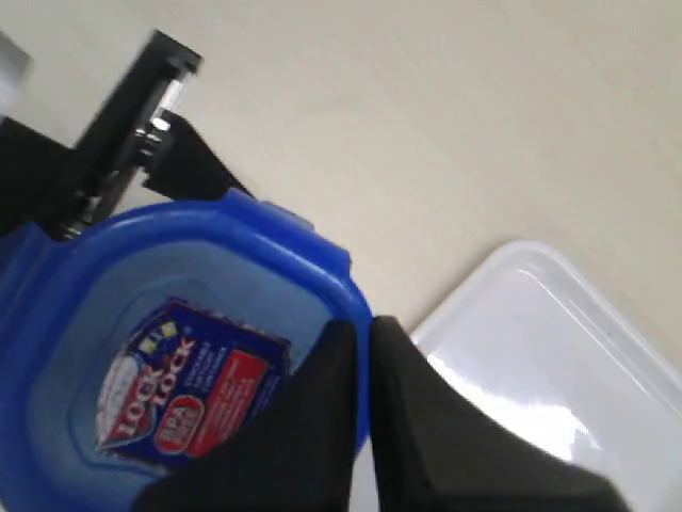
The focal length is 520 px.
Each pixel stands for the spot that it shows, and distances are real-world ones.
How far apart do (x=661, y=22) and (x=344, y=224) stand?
0.852 feet

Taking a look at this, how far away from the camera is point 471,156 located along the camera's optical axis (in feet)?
1.089

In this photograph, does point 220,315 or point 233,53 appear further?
point 233,53

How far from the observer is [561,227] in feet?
1.086

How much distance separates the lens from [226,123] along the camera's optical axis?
1.040ft

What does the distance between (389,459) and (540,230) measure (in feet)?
0.904

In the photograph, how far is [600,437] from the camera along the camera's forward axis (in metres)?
0.315

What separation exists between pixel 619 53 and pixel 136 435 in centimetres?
36.8

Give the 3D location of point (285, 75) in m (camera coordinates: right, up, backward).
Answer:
(-0.034, 0.098, -0.326)

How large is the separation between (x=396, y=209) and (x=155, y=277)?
0.708 feet

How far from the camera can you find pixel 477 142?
1.094 feet

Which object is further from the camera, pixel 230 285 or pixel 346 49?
pixel 346 49

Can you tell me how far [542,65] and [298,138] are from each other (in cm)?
16.8

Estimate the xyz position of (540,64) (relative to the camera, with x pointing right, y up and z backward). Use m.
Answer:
(0.131, 0.111, -0.346)

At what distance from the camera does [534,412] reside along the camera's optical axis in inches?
12.32

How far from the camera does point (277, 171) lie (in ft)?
1.038

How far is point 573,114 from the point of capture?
343mm

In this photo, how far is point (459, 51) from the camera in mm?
341

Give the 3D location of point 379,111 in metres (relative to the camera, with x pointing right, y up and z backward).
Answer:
(0.025, 0.077, -0.330)

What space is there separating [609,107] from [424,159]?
13.0 centimetres

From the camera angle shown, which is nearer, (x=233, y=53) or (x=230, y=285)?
(x=230, y=285)
